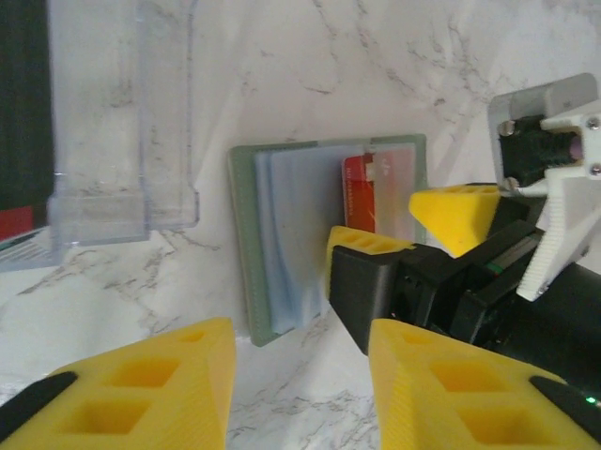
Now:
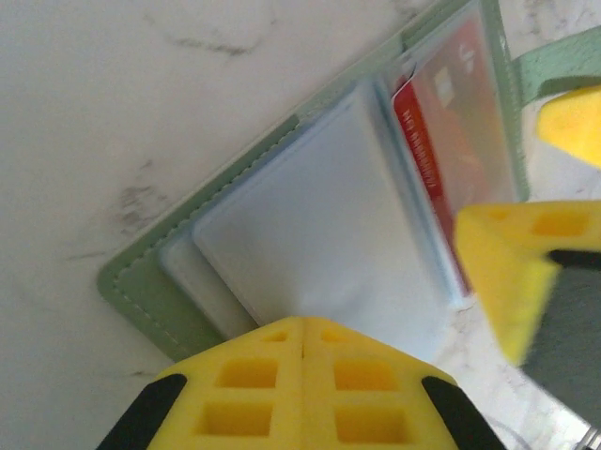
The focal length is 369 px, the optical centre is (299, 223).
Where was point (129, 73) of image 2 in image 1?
[292, 98]
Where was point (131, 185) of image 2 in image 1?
[289, 137]
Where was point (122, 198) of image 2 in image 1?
[286, 141]
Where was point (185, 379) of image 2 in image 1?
on the gripper
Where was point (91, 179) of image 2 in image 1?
[278, 133]
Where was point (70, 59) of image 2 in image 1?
[278, 92]
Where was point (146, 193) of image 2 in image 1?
[293, 141]
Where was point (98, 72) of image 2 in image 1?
[284, 97]
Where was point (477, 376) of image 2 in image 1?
hidden
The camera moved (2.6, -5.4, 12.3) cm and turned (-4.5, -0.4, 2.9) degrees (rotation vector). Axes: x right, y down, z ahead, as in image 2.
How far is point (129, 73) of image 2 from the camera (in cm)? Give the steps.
Same point in image 1: (292, 98)
Lens distortion: small
Corrected for the turn = (292, 98) rotated by (4.5, 0.4, -2.9) degrees = (287, 65)
Shift in x = 287 − 129 = 158 px
Pixels from centre = 287 − 299 = -12 px
Depth = (focal length × move right − pixels from centre × move ahead) ÷ shift = (369 × 2.6 − (-12) × 12.3) ÷ 158 = (959.4 − (-147.6)) ÷ 158 = 1107 ÷ 158 = 7.0 cm
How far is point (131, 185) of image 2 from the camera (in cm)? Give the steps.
Same point in image 1: (289, 137)
Lens distortion: small
Corrected for the turn = (289, 137) rotated by (4.5, 0.4, -2.9) degrees = (286, 106)
Shift in x = 286 − 131 = 155 px
Pixels from centre = 286 − 299 = -13 px
Depth = (focal length × move right − pixels from centre × move ahead) ÷ shift = (369 × 2.6 − (-13) × 12.3) ÷ 155 = (959.4 − (-159.9)) ÷ 155 = 1119.3 ÷ 155 = 7.2 cm
